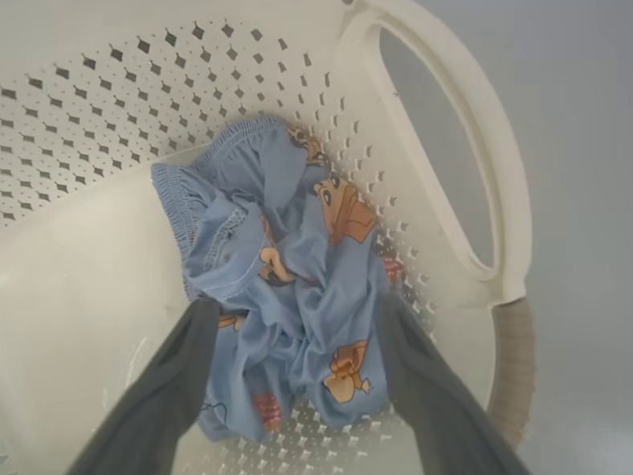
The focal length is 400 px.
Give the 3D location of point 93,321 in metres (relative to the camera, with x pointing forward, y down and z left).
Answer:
(0.243, 0.053, 0.140)

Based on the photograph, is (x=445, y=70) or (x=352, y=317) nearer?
(x=445, y=70)

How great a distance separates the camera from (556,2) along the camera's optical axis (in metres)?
0.295

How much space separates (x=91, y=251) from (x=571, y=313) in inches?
12.81

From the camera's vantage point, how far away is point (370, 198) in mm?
185

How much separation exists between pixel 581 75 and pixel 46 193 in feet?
1.229

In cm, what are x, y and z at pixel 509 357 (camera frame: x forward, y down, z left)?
(12.8, 3.9, -6.2)

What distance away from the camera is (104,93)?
0.600 feet

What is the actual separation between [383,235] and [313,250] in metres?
0.035

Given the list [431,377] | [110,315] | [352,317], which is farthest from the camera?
[110,315]

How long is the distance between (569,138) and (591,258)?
8.8 cm

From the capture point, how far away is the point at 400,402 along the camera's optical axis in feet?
0.272

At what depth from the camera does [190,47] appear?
6.84 inches

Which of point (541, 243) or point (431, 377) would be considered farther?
point (541, 243)

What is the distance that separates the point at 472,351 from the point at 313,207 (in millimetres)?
89

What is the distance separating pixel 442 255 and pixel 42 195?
22.3cm

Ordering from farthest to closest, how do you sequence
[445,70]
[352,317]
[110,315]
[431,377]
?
[110,315] → [352,317] → [445,70] → [431,377]

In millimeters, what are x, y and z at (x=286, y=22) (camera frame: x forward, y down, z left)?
(158, -87, 12)

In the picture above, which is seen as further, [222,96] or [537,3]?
[537,3]

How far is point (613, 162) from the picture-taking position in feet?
0.944

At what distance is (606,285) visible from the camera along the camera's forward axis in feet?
0.918

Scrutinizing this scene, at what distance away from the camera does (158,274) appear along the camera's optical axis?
0.812 ft

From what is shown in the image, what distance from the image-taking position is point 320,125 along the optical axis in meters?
0.195
